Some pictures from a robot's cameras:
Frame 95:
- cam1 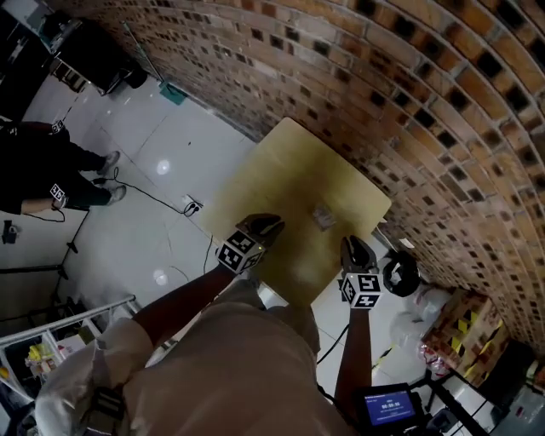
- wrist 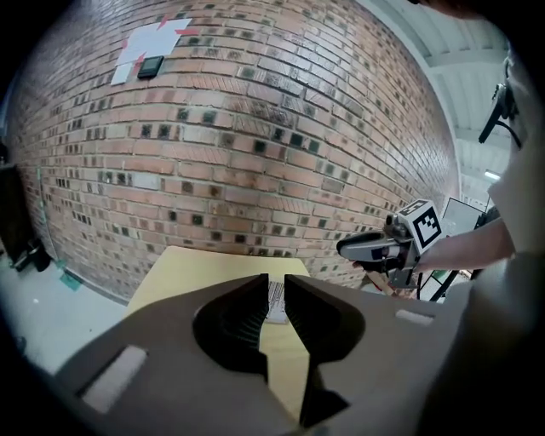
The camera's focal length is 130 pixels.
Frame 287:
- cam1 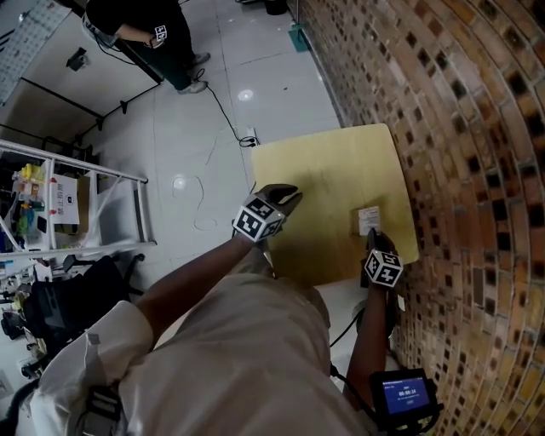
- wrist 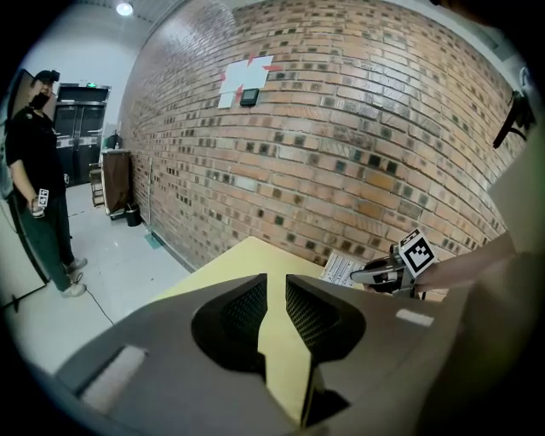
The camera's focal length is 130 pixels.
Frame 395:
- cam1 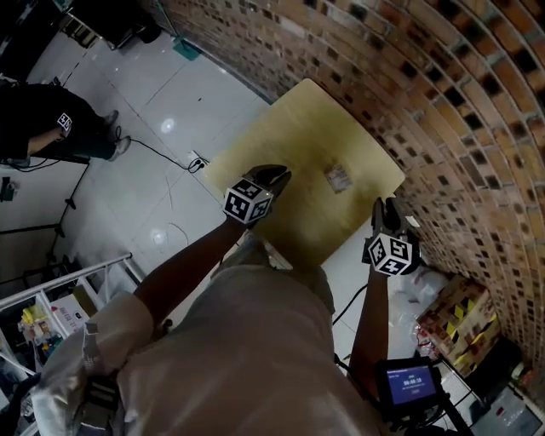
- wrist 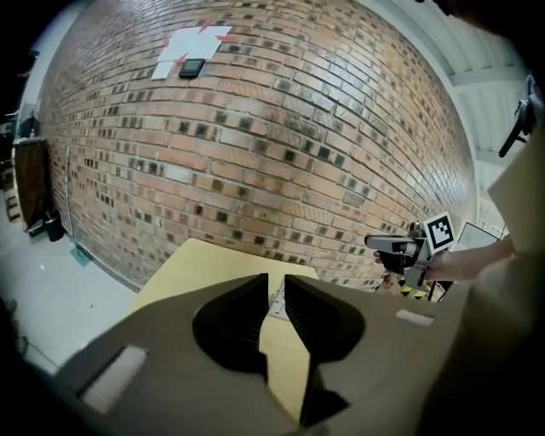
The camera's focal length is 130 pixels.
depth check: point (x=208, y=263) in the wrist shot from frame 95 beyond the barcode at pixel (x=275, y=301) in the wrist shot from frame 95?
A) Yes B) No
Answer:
A
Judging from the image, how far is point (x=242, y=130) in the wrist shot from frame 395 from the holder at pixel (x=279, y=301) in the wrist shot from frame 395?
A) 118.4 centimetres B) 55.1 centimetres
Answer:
B
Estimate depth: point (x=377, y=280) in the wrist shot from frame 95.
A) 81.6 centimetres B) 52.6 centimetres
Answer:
A
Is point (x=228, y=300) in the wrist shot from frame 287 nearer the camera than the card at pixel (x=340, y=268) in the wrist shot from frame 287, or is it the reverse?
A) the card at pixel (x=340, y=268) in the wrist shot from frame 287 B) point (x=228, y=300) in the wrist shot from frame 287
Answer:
B
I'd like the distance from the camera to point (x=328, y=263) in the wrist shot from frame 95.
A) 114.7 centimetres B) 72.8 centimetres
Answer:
B
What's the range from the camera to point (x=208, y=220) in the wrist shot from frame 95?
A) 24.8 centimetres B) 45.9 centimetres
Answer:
B
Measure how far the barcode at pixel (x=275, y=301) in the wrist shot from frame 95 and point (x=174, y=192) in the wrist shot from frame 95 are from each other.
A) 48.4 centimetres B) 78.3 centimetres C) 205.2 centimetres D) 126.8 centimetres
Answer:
A
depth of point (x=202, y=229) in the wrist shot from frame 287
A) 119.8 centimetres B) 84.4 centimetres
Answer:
B
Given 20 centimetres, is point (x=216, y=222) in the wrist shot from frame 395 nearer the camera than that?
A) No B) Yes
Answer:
A
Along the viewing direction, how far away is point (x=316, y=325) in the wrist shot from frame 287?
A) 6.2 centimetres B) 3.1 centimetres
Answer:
A
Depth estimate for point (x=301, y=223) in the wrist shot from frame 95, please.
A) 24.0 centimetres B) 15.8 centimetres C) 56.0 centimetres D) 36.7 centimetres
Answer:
C
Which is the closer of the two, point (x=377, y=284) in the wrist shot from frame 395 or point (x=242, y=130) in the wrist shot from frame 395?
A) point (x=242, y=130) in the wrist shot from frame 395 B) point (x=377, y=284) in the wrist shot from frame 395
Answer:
A
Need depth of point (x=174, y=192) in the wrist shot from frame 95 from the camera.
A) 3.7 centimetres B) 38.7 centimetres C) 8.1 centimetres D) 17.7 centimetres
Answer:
B
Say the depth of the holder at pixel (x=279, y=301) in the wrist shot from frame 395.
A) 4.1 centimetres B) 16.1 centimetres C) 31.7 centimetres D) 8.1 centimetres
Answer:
C
